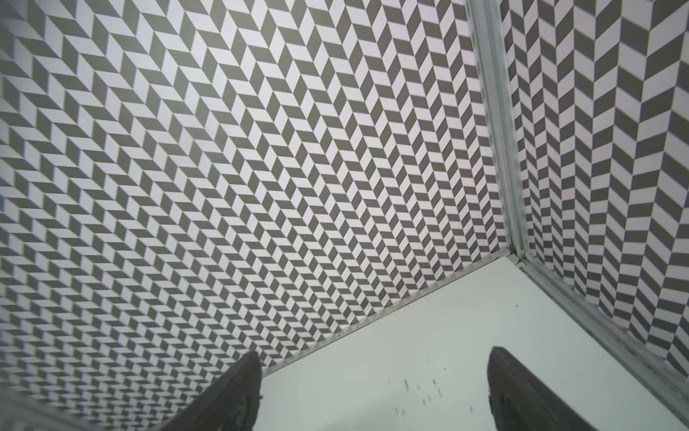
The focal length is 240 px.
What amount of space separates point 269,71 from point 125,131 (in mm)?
228

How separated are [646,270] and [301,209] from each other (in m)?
0.52

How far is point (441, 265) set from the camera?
0.57 metres

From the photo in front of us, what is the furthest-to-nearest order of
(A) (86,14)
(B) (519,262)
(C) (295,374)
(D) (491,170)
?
(C) (295,374), (B) (519,262), (D) (491,170), (A) (86,14)

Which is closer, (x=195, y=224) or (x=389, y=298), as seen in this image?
(x=195, y=224)

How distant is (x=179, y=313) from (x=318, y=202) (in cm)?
38.5

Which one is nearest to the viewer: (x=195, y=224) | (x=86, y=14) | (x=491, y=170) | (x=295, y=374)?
(x=86, y=14)

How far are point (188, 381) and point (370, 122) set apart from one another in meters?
0.73

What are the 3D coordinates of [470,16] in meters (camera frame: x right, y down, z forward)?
(0.153, -0.290, 0.354)

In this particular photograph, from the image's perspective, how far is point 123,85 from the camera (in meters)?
0.33

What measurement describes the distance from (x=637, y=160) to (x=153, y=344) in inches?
34.80

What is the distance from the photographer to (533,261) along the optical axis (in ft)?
1.74

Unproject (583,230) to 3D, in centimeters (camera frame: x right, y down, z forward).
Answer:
(34.8, 0.7, 38.4)

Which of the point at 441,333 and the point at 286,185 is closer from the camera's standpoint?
the point at 286,185

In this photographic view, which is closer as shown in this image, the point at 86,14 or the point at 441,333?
the point at 86,14

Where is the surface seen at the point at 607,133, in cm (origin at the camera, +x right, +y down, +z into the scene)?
(28.1, -10.2, 27.8)

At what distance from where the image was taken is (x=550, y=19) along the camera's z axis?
0.28 meters

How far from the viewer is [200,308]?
516mm

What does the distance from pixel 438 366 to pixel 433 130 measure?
403mm

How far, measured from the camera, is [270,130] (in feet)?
1.25

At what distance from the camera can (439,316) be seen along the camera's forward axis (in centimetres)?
51.4

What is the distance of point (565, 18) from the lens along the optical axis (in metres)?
0.26

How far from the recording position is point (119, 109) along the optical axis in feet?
1.10
